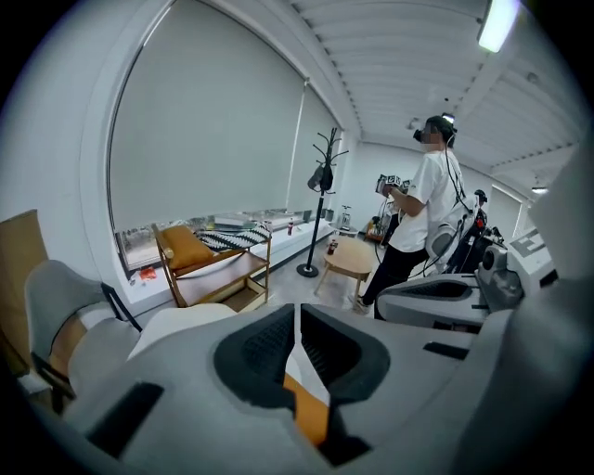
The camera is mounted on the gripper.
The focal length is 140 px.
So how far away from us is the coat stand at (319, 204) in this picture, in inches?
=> That's 58.4in.
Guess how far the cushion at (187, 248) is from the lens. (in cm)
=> I'd estimate 49.6cm.
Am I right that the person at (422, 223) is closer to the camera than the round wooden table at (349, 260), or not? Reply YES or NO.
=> YES.
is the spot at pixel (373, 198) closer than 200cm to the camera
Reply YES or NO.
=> NO.
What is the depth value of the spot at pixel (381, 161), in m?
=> That's 2.962m.
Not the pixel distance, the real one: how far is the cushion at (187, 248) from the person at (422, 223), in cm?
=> Somewhere around 116.5cm.
